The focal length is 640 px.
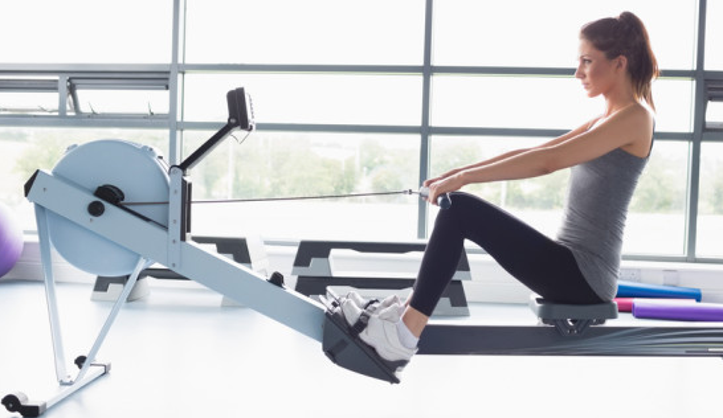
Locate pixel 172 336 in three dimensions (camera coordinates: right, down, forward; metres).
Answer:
(-0.88, 0.60, 3.05)

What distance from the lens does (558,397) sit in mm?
2268

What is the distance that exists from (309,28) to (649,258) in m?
2.92

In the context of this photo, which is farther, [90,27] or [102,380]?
[90,27]

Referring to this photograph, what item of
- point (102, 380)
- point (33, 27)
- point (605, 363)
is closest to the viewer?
point (102, 380)

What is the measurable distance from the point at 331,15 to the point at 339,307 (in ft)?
10.9

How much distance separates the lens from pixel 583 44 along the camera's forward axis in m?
1.79

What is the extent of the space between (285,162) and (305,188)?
241mm

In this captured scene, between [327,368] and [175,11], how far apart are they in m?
3.26

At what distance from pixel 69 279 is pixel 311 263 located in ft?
6.78

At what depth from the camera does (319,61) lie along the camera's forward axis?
4656 millimetres

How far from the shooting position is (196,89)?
4.88 metres

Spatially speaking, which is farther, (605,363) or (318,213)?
(318,213)

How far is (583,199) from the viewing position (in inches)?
69.3

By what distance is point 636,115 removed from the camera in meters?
1.68

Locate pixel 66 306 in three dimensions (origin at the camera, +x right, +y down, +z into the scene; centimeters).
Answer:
(-167, 56, 375)

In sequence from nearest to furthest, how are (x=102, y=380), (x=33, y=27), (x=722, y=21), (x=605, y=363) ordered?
1. (x=102, y=380)
2. (x=605, y=363)
3. (x=722, y=21)
4. (x=33, y=27)

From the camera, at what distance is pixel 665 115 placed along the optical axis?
173 inches

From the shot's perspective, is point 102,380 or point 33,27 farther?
point 33,27

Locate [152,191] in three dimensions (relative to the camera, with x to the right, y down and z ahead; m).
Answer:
(-0.65, -0.06, 2.07)

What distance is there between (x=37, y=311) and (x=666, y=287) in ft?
12.1

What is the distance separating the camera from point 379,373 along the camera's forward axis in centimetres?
177

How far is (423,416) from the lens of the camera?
204cm
